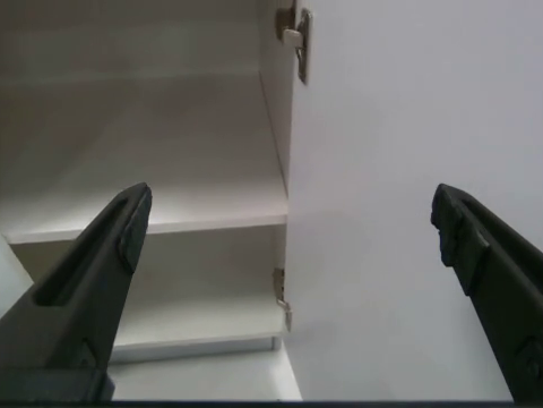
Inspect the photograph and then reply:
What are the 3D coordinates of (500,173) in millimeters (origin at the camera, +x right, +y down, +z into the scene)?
(85, -11, 136)

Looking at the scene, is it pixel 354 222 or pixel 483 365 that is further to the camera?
pixel 354 222

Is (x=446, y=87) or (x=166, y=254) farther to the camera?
(x=166, y=254)

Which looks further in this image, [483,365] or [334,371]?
[334,371]

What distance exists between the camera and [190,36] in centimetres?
72.7

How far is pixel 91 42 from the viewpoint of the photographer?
70.9cm

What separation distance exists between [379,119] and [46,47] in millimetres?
745

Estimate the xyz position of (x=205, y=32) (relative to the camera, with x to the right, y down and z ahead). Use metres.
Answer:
(-0.133, -0.342, 0.725)

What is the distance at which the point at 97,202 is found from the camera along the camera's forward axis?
0.492 m

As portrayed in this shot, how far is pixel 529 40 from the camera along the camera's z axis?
11.6cm

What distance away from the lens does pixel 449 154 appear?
161 millimetres

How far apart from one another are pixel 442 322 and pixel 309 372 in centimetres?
36.1

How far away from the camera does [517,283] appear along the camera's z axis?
8.4cm

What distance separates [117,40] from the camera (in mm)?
714

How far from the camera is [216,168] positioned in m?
0.545

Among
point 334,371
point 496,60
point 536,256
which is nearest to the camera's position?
point 536,256

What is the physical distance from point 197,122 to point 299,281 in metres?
0.333

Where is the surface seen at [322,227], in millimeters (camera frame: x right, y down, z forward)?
(48, 22, 348)

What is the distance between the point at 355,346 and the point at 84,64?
29.17 inches

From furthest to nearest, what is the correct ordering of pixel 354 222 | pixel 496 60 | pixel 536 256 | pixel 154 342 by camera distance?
pixel 154 342
pixel 354 222
pixel 496 60
pixel 536 256

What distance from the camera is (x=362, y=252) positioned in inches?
10.59

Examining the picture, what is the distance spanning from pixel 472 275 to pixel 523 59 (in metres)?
0.075

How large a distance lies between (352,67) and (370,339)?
0.651 feet
